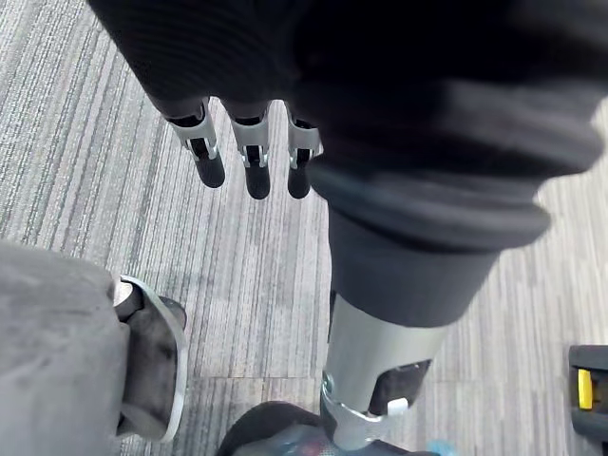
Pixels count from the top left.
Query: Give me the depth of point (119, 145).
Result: 36.2 centimeters.
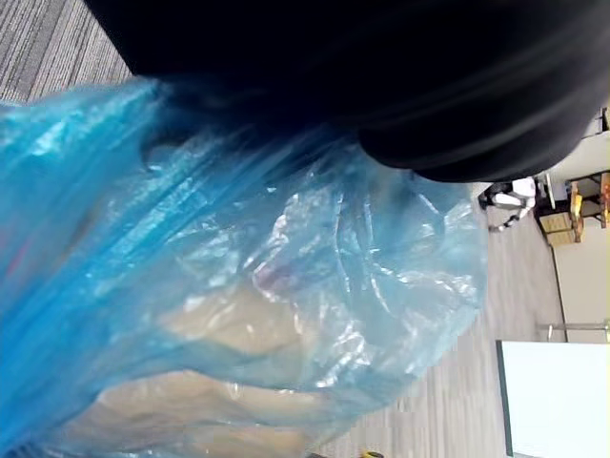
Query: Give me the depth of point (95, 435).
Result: 10.7 centimeters.
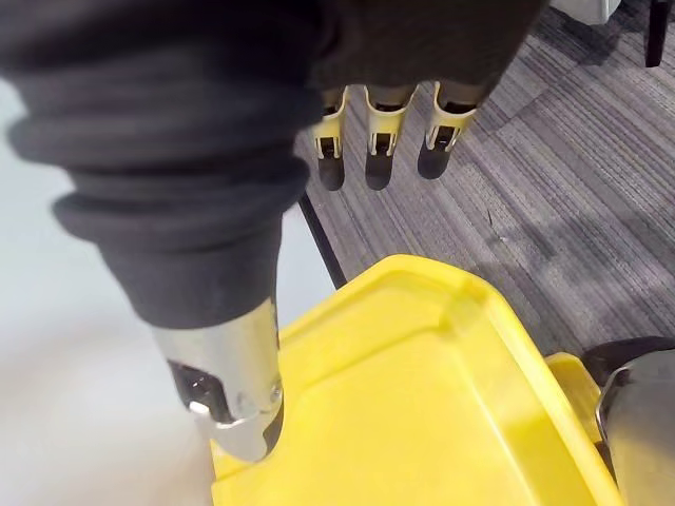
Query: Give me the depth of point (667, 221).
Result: 44.6 centimeters.
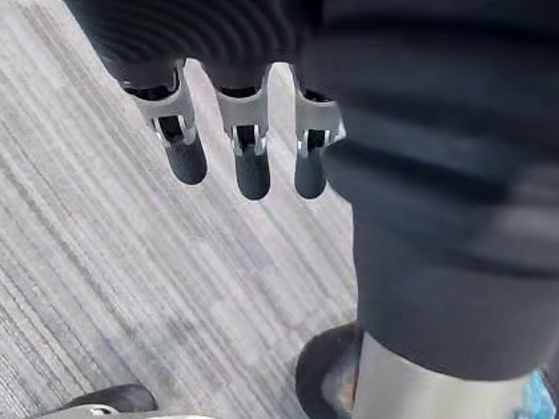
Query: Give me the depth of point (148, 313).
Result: 57.1 centimeters.
